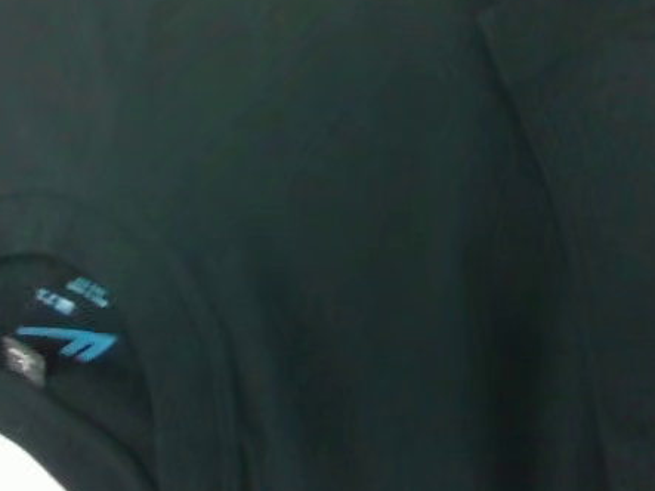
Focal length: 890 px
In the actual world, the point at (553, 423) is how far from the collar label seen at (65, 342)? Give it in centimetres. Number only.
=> 16.9
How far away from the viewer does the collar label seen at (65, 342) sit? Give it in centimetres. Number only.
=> 30.5
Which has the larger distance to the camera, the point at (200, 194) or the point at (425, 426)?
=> point at (200, 194)
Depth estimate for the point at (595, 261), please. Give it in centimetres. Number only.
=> 21.7
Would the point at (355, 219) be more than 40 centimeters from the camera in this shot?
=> No
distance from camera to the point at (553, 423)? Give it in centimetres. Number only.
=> 21.6
